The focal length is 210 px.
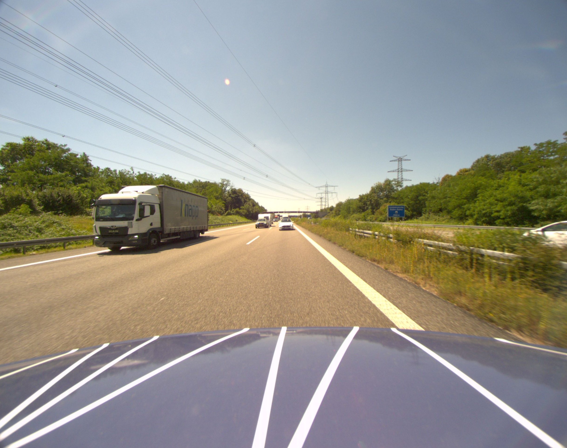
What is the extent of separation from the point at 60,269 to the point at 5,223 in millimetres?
10963

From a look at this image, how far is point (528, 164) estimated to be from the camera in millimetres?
41289

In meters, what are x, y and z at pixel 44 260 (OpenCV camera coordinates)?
(-11.01, 1.68, 9.89)

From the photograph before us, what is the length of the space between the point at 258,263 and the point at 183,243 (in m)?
10.2

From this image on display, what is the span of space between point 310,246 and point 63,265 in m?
11.0

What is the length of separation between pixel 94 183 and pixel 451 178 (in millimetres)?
75179

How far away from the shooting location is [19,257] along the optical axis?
35.8 ft

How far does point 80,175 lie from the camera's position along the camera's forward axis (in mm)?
42880

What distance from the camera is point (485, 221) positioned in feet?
104

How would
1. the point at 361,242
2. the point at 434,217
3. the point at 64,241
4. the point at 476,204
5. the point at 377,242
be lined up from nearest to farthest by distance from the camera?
the point at 377,242 → the point at 361,242 → the point at 64,241 → the point at 476,204 → the point at 434,217

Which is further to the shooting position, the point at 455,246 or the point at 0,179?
the point at 0,179

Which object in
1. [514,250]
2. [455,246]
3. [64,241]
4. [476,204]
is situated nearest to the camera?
[514,250]

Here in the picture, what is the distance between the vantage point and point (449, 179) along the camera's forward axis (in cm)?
4966

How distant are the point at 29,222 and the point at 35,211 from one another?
7.99m

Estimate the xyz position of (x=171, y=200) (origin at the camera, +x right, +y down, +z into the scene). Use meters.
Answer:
(-7.11, -1.49, 13.52)

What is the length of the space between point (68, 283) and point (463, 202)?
50.6 metres

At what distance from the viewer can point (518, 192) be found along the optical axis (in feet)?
89.6

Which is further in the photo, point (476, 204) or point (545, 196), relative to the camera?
point (476, 204)

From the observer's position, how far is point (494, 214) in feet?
95.0

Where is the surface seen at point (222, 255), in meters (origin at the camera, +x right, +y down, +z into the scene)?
(-2.78, 1.45, 9.74)

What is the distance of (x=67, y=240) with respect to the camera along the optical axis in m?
13.2

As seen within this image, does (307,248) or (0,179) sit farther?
(0,179)

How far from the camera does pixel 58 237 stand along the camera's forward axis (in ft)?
50.7
